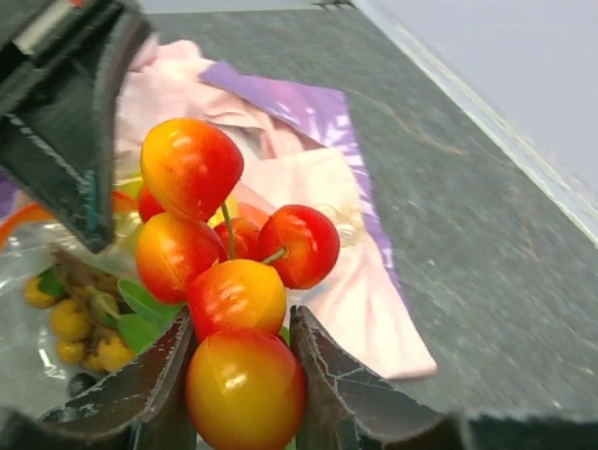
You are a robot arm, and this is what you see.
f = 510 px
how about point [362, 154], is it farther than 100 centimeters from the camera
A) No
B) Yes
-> A
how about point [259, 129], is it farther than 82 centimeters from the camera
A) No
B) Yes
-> A
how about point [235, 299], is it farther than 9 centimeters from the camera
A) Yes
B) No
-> A
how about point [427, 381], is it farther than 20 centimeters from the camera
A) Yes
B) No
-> A
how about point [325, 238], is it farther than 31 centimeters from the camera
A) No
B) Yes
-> A
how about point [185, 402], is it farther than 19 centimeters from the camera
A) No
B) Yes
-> A
